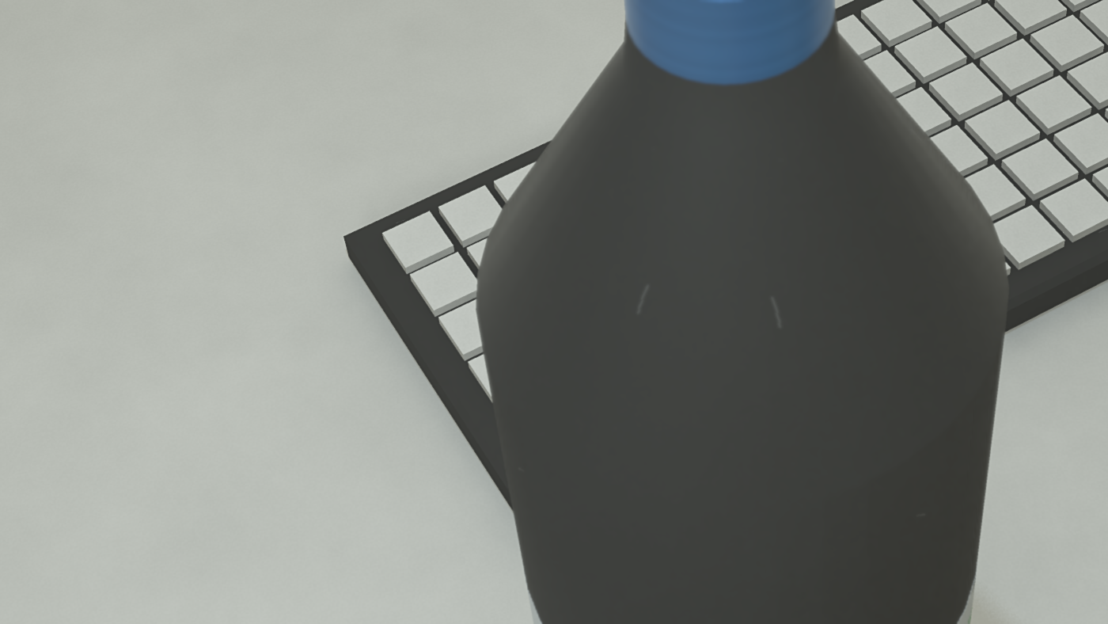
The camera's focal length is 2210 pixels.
distance from camera to pixel [996, 195], in meters? Return JSON.

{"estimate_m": 0.653}

Let me know the depth of pixel [359, 283]. Give it in meters. Return JSON.

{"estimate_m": 0.676}

is pixel [542, 217] further away than 0.17 meters from cam
Return JSON.

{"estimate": true}

How much distance separates the camera from pixel [931, 130], in meters? Return JSON.

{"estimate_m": 0.672}

